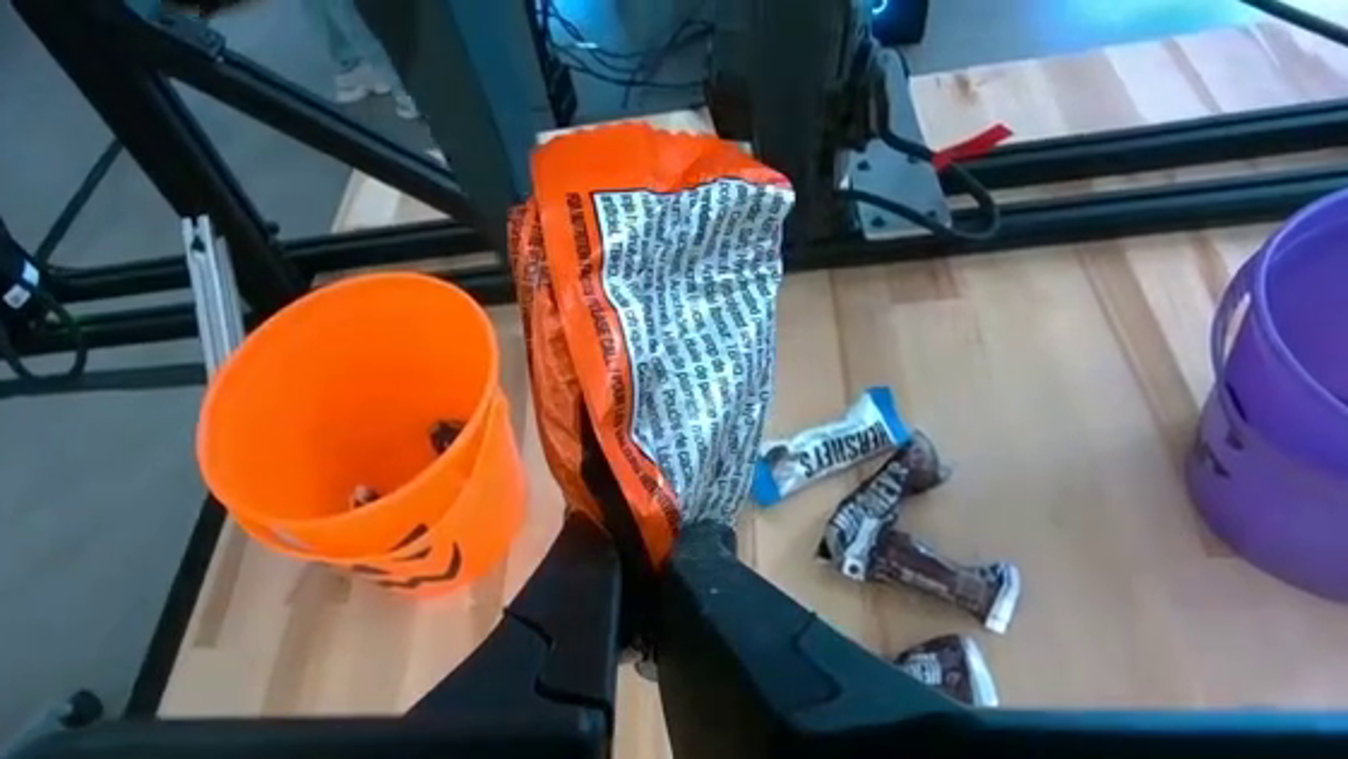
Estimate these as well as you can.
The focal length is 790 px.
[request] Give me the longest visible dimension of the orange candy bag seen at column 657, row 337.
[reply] 4.8 centimeters
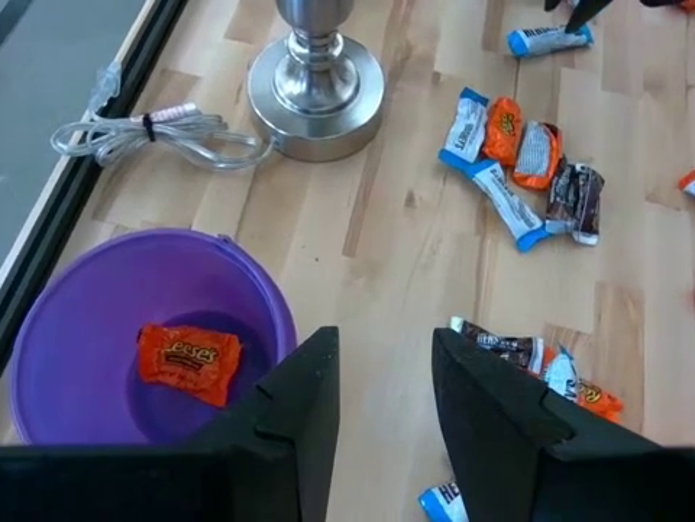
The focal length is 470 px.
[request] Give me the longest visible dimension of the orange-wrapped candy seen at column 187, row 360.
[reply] 7.7 centimeters
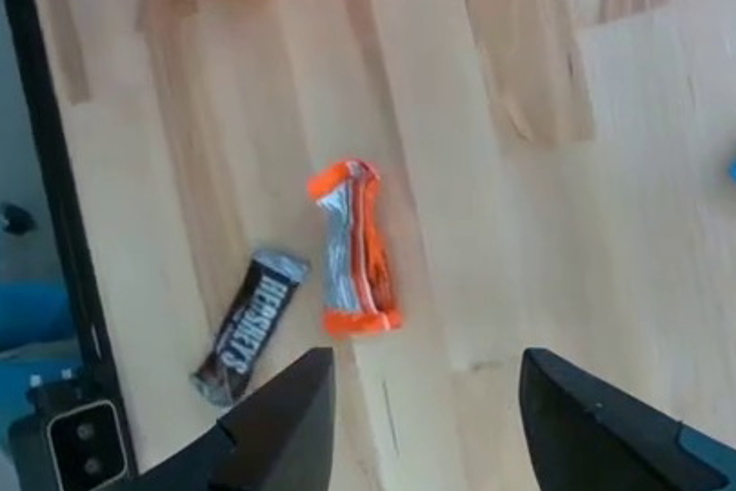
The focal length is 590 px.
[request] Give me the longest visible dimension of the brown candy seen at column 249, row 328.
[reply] 8.5 centimeters
